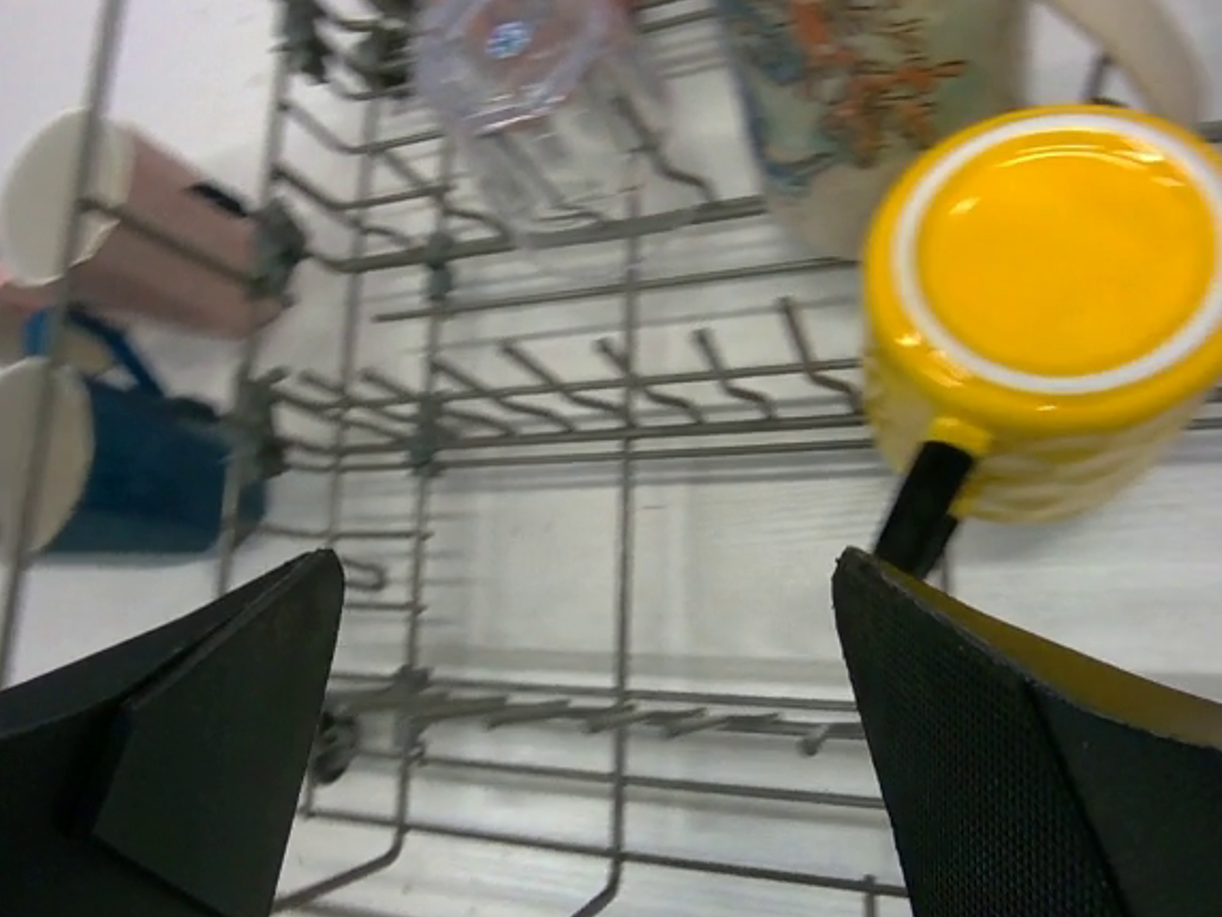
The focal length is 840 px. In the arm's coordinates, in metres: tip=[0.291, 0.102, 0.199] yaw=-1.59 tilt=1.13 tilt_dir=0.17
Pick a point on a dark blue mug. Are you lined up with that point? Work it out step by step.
Dark blue mug: pixel (137, 458)
Spot straight below the gripper: (774, 603)
Error right in the image ≈ -0.238 m
Error up in the image ≈ 0.058 m
Image right, in the arm's axes = (cos(yaw), sin(yaw)) = (cos(-1.59), sin(-1.59)) = (-0.019, -1.000)
Image up, in the arm's axes = (-sin(yaw), cos(yaw)) = (1.000, -0.019)
Move = error right × image right + error up × image up = -0.238 × (-0.019, -1.000) + 0.058 × (1.000, -0.019) = (0.063, 0.237) m
Goal = tip + move = (0.291, 0.102) + (0.063, 0.237) = (0.354, 0.339) m
Distance to move = √(0.063² + 0.237²) = 0.245 m
Lined up (within 0.02 m)? 0.245 ≥ 0.02, so no
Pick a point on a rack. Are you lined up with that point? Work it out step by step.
Rack: pixel (447, 420)
Spot straight below the gripper: (774, 603)
Error right in the image ≈ -0.145 m
Error up in the image ≈ 0.086 m
Image right, in the arm's axes = (cos(yaw), sin(yaw)) = (cos(-1.59), sin(-1.59)) = (-0.019, -1.000)
Image up, in the arm's axes = (-sin(yaw), cos(yaw)) = (1.000, -0.019)
Move = error right × image right + error up × image up = -0.145 × (-0.019, -1.000) + 0.086 × (1.000, -0.019) = (0.089, 0.143) m
Goal = tip + move = (0.291, 0.102) + (0.089, 0.143) = (0.380, 0.245) m
Distance to move = √(0.089² + 0.143²) = 0.168 m
Lined up (within 0.02 m)? 0.168 ≥ 0.02, so no
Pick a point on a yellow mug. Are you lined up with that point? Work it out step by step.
Yellow mug: pixel (1058, 291)
Spot straight below the gripper: (774, 603)
Error right in the image ≈ 0.089 m
Error up in the image ≈ 0.060 m
Image right, in the arm's axes = (cos(yaw), sin(yaw)) = (cos(-1.59), sin(-1.59)) = (-0.019, -1.000)
Image up, in the arm's axes = (-sin(yaw), cos(yaw)) = (1.000, -0.019)
Move = error right × image right + error up × image up = 0.089 × (-0.019, -1.000) + 0.060 × (1.000, -0.019) = (0.058, -0.090) m
Goal = tip + move = (0.291, 0.102) + (0.058, -0.090) = (0.349, 0.012) m
Distance to move = √(0.058² + (-0.090)²) = 0.107 m
Lined up (within 0.02 m)? 0.107 ≥ 0.02, so no
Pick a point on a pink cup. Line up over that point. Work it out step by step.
Pink cup: pixel (124, 270)
Spot straight below the gripper: (774, 603)
Error right in the image ≈ -0.249 m
Error up in the image ≈ 0.140 m
Image right, in the arm's axes = (cos(yaw), sin(yaw)) = (cos(-1.59), sin(-1.59)) = (-0.019, -1.000)
Image up, in the arm's axes = (-sin(yaw), cos(yaw)) = (1.000, -0.019)
Move = error right × image right + error up × image up = -0.249 × (-0.019, -1.000) + 0.140 × (1.000, -0.019) = (0.145, 0.246) m
Goal = tip + move = (0.291, 0.102) + (0.145, 0.246) = (0.436, 0.348) m
Distance to move = √(0.145² + 0.246²) = 0.286 m
Lined up before moving (within 0.02 m)? 0.286 ≥ 0.02, so no
